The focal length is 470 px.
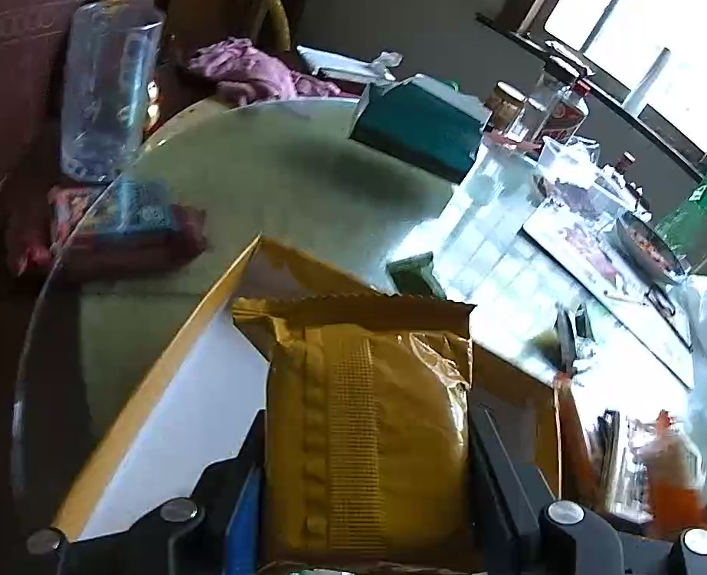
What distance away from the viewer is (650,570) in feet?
0.200

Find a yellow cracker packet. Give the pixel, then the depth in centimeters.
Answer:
(368, 436), 9.7 centimeters

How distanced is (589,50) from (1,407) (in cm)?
185.1

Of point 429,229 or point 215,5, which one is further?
point 215,5

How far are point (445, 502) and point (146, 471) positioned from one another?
16.0 centimetres

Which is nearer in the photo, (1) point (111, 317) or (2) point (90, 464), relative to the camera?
(2) point (90, 464)

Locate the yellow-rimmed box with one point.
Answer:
(158, 382)

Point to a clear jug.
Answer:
[105, 97]

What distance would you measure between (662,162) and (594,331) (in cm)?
127.9

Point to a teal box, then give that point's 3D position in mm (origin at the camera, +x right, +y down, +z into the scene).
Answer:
(419, 122), at (70, -178, 483)

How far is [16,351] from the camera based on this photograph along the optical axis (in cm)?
23.4

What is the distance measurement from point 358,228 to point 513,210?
0.820 feet

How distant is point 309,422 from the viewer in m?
0.098

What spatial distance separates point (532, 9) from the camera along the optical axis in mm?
1361

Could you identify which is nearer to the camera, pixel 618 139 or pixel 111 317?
pixel 111 317

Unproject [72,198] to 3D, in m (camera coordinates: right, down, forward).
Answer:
(-0.207, -0.067, 0.299)

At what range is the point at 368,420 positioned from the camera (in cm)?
9.8

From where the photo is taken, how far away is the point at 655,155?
4.381ft

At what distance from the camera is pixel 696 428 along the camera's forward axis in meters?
0.435

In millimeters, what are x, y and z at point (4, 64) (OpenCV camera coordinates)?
(-786, -506, 753)

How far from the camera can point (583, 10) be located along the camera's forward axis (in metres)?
1.348
